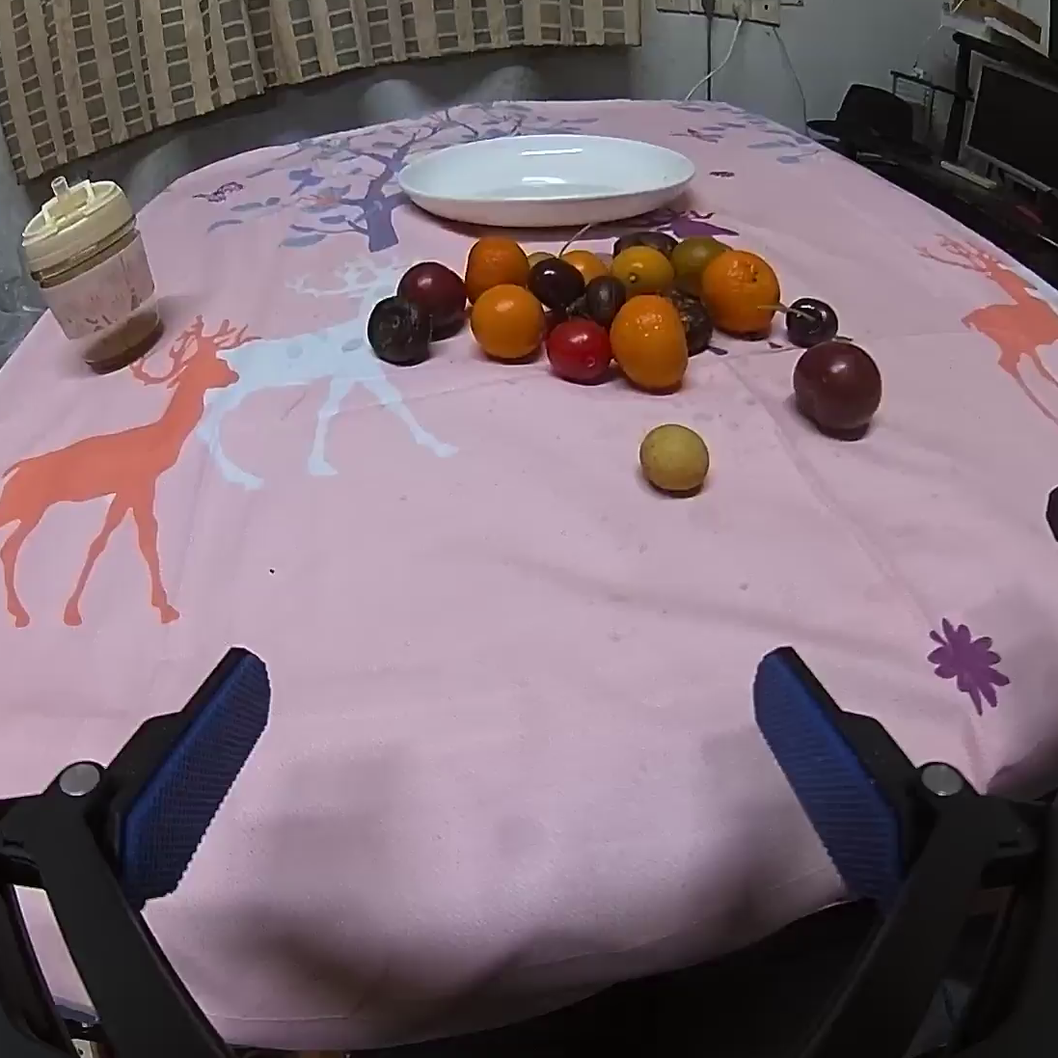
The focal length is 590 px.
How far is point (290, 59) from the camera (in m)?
0.84
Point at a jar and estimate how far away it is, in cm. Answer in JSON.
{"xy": [86, 257], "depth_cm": 27.8}
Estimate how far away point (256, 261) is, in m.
0.42
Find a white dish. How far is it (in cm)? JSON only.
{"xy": [530, 179], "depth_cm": 50.2}
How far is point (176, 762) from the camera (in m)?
0.07
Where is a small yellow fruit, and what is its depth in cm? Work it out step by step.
Position in the image: (675, 462)
Endpoints: (639, 453), (708, 464)
Span in pixels = sqrt((708 - 639)^2 + (464 - 453)^2) = 70 px
Actual span ≈ 2.6 cm
Depth = focal length * actual span / span in pixels = 590 * 2.6 / 70 = 21.9 cm
